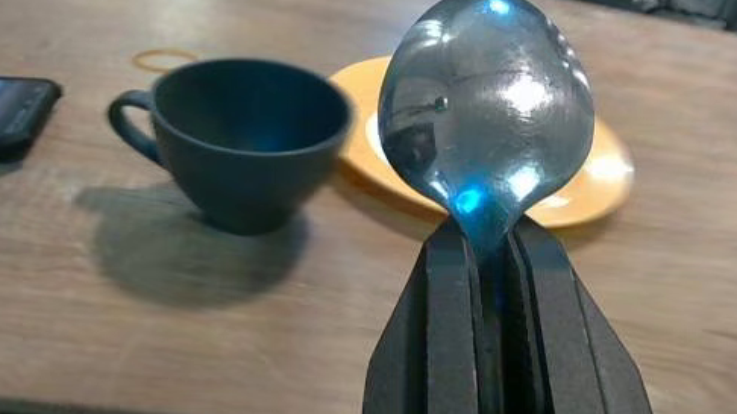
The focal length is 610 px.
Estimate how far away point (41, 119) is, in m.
0.347
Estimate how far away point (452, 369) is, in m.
0.070
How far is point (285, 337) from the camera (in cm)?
26.7
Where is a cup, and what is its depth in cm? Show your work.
Position in the image: (243, 140)
Edge pixels: (180, 66), (312, 194)
Size in pixels = sqrt((312 - 180)**2 + (194 - 66)**2) = 184 px
True size ~ 9.4 cm
Depth = focal length * true size / size in pixels = 610 * 9.4 / 184 = 31.2 cm
